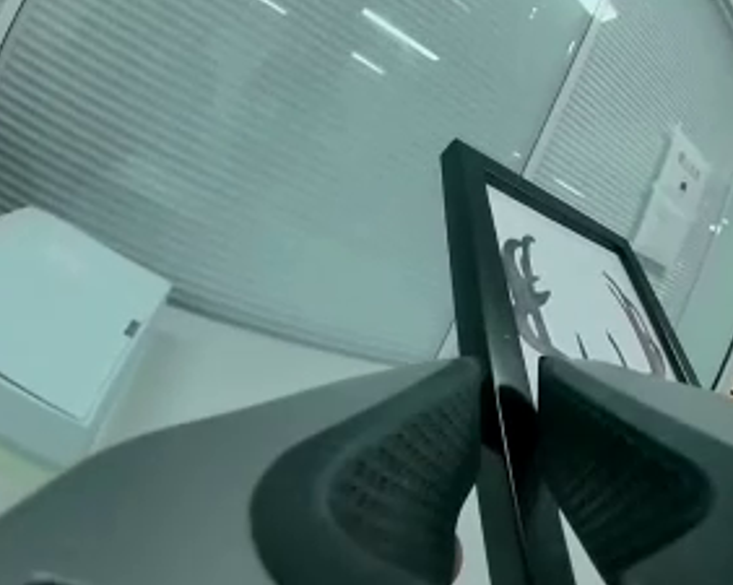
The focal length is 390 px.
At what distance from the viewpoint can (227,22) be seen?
65.4 cm

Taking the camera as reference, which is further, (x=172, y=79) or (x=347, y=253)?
(x=347, y=253)

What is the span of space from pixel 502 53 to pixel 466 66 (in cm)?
11.0

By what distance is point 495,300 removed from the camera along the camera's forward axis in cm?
12.8

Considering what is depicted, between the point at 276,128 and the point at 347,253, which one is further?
the point at 347,253

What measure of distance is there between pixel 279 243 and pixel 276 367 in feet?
0.80

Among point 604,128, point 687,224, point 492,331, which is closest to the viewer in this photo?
point 492,331

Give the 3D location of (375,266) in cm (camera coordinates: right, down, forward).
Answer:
(1.9, -5.7, 91.9)

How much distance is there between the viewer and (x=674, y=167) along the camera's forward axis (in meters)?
1.07

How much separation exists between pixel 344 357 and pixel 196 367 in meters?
0.35

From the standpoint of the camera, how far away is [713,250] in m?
1.36

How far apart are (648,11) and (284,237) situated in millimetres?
1282

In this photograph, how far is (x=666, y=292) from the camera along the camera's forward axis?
129.5cm

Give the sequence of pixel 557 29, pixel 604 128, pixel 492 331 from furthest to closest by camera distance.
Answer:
pixel 604 128, pixel 557 29, pixel 492 331

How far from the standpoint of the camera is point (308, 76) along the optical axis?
2.381ft

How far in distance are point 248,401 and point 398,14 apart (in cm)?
77.8

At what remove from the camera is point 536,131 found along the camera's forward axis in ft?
2.89

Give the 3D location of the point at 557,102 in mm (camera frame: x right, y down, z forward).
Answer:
(480, -485, 854)

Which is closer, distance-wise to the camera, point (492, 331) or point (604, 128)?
point (492, 331)

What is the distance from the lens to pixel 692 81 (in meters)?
0.95

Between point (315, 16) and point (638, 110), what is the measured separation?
1.01 metres

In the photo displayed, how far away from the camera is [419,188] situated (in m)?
0.87

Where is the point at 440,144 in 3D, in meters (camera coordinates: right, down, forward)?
(0.155, -0.331, 0.842)
